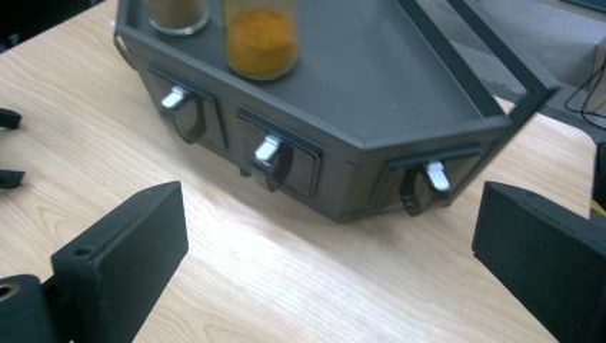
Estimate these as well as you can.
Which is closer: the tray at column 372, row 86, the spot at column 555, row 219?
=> spot at column 555, row 219
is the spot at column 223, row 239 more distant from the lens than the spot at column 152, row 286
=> Yes
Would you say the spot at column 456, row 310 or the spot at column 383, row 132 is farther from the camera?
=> spot at column 456, row 310
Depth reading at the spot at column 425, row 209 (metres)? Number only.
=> 0.254
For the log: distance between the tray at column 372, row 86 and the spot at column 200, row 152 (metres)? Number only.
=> 0.212
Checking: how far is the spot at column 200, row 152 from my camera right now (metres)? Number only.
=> 0.367
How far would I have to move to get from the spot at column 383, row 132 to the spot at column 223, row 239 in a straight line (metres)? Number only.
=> 0.185
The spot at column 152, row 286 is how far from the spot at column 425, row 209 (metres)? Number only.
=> 0.225
